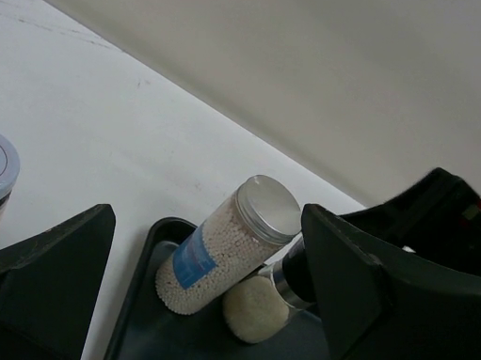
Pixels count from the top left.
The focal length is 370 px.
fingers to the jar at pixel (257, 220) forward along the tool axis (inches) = 2
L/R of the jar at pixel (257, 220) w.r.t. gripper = right
